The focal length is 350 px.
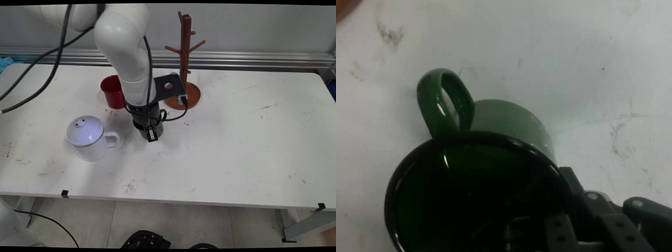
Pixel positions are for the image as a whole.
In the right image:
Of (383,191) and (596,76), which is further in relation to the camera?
(383,191)

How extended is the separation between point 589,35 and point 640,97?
56mm

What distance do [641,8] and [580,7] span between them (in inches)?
1.58

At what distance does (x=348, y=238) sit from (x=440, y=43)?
6.95 inches

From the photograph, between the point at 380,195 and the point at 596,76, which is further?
the point at 380,195

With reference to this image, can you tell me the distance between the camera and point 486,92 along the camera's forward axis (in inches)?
10.21

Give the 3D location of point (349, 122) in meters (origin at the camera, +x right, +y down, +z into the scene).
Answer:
(-0.121, -0.003, 0.275)

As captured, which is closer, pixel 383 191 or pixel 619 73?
pixel 619 73

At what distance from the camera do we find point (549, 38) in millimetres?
249

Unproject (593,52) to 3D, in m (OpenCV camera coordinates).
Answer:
(0.062, -0.052, 0.247)

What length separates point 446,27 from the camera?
25.4 centimetres

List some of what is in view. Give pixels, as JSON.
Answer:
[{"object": "green mug", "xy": [509, 120]}]

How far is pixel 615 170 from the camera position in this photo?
0.853ft

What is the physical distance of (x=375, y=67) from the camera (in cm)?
26.5

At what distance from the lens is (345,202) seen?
0.286 meters

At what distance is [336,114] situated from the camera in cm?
27.5

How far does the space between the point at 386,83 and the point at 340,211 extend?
11.4 centimetres

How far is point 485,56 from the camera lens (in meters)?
0.255
